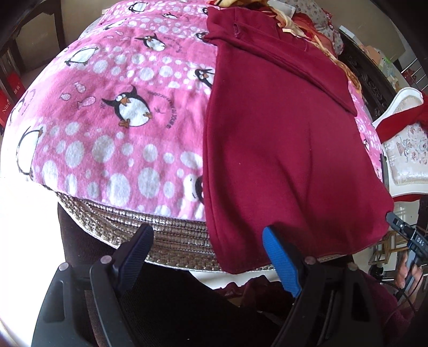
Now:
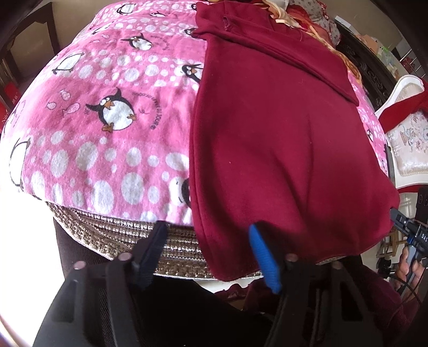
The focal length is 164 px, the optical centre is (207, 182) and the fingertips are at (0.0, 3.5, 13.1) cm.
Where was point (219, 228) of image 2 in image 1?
[229, 223]
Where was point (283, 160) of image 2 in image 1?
[286, 164]
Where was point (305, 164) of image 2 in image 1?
[305, 168]
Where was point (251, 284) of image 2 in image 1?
[248, 282]
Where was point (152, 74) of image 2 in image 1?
[166, 75]
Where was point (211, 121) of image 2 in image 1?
[223, 125]
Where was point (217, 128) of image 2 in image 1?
[229, 131]
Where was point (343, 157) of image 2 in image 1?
[340, 164]
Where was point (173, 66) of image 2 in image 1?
[186, 69]
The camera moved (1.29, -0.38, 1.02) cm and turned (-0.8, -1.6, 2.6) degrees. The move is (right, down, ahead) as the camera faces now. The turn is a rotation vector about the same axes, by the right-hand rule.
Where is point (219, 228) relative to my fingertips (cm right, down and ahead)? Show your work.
Same point in image 1: (229, 223)
Lens distortion: small
Corrected for the turn = (229, 223) rotated by (0.8, 1.6, -2.6) degrees = (235, 220)
Disparity in x = 235 - 219 = 16 px
Pixels from centre = 235 - 207 = 28 px
Depth = (focal length * move right - pixels from centre * move ahead) / disparity = (164 * 1.29 - 28 * 1.02) / 16 = (211.56 - 28.56) / 16 = 183 / 16 = 11.4 cm
Right of the camera = (x - centre x) * depth / focal length = (219 - 207) * 11.4 / 164 = 0.8 cm
Down from the camera = (y - centre y) * depth / focal length = (228 - 182) * 11.4 / 164 = 3.2 cm
Offset = (right, down, depth) - fingertips = (0.8, 3.2, 11.4) - (0.0, 3.5, 13.1) = (0.8, -0.3, -1.7) cm
Between the fingers? yes
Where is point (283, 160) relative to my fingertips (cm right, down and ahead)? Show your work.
Same point in image 1: (286, 164)
Lens distortion: small
Corrected for the turn = (286, 164) rotated by (0.8, 1.6, -2.6) degrees = (291, 158)
Disparity in x = 291 - 283 = 8 px, too small to triangulate
Depth ≈ 14.1 cm
Right of the camera ≈ 7.2 cm
Down from the camera ≈ -2.1 cm
Offset = (right, down, depth) - fingertips = (7.2, -2.1, 14.1) - (0.0, 3.5, 13.1) = (7.2, -5.6, 1.0) cm
Between the fingers? no
